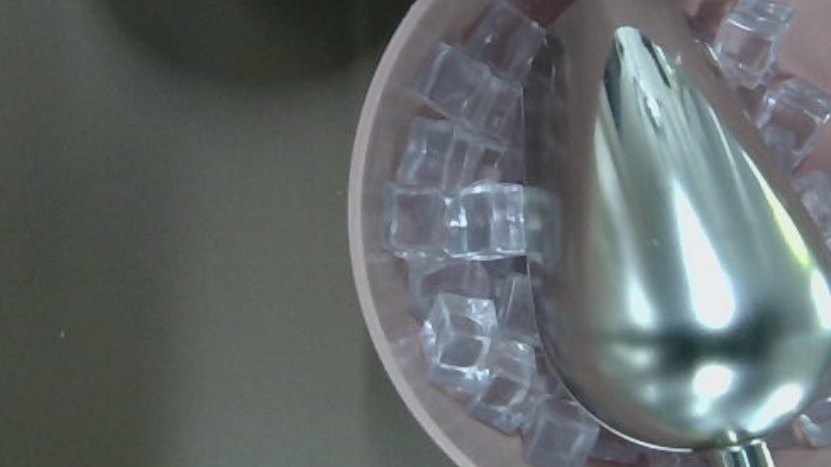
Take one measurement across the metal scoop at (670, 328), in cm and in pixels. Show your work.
Real size ≈ 8.8 cm
Edges: (570, 390), (817, 237)
Apparent size = √((817 − 570)² + (390 − 237)²) = 291 px
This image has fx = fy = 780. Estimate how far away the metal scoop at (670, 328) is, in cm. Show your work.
Depth = focal length × real size / apparent size = 780 × 8.8 / 291 = 23.6 cm
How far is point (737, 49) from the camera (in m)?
0.281
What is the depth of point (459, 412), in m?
0.245
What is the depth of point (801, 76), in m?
0.294
